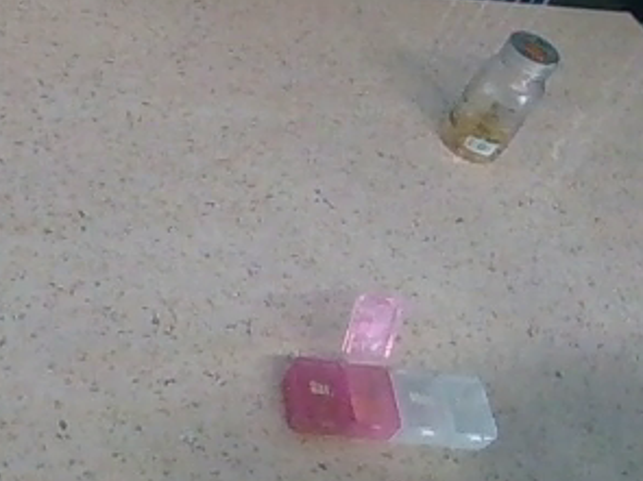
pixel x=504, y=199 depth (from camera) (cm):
66.7
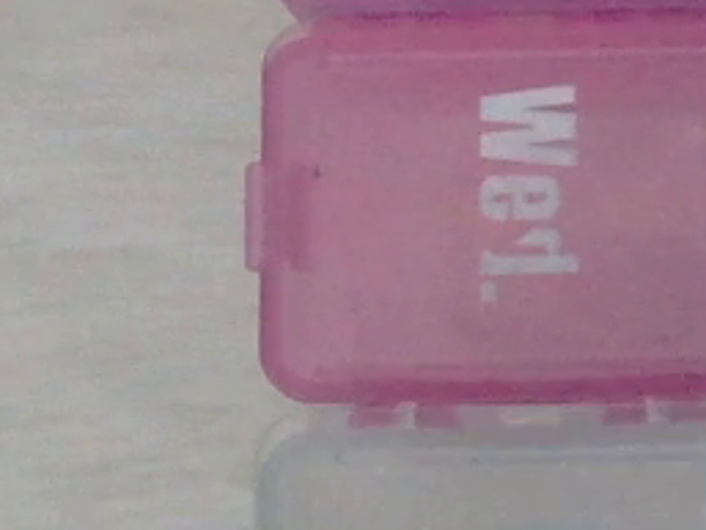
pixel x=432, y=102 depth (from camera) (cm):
7.6
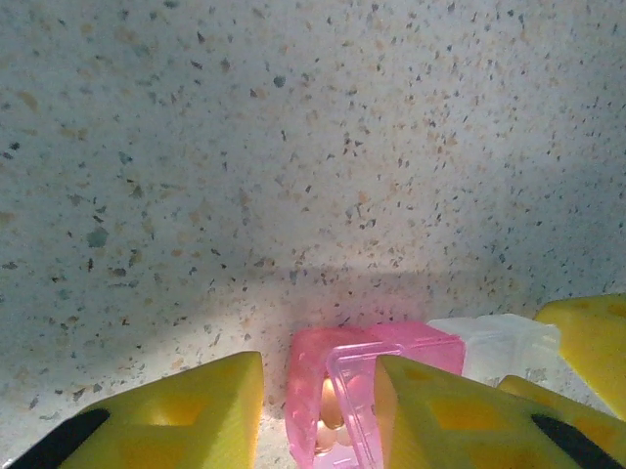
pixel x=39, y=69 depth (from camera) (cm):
8.1
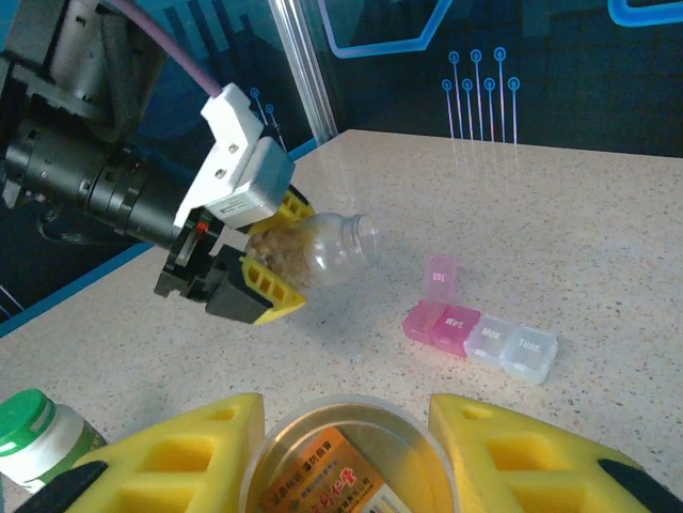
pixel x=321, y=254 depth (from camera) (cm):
27.1
